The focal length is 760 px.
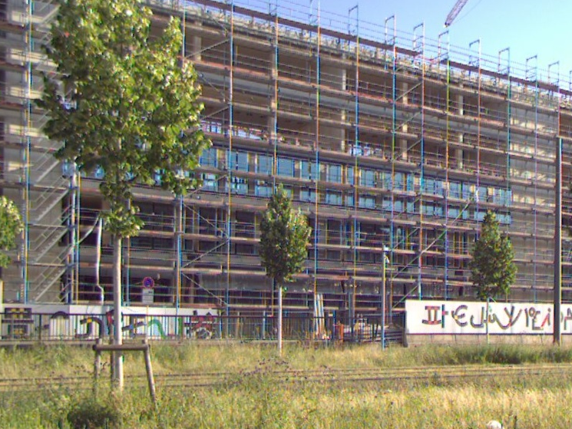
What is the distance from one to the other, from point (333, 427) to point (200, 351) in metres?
16.8

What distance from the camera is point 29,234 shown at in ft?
143

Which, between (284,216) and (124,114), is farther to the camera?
(284,216)

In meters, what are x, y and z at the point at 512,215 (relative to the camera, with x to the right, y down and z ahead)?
(18.74, 0.00, 61.30)

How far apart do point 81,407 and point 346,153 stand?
146 ft

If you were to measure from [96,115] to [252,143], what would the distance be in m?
41.6

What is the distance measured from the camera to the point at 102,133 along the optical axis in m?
10.3

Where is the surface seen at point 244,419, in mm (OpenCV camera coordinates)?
(-463, 2205, 8369)

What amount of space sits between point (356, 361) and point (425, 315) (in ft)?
82.7

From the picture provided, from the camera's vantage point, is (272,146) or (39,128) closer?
(39,128)

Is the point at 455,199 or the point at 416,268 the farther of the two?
the point at 455,199

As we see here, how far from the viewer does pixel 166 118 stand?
953 centimetres

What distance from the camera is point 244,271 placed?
4932 centimetres

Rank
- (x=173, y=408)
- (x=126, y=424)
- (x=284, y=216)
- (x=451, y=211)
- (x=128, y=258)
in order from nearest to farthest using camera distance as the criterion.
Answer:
(x=126, y=424) < (x=173, y=408) < (x=284, y=216) < (x=128, y=258) < (x=451, y=211)

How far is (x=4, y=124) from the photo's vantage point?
43.7 meters

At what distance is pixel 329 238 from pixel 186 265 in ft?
33.2

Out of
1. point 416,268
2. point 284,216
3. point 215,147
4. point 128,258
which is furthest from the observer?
point 416,268

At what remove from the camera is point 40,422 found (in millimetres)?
8368

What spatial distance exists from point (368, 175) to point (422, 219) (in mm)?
5137

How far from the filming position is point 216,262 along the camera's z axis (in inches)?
1901

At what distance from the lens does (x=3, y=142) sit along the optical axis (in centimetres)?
4351

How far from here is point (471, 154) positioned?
65184 millimetres

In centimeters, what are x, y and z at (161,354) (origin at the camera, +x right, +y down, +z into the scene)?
(-378, 416, 2332)
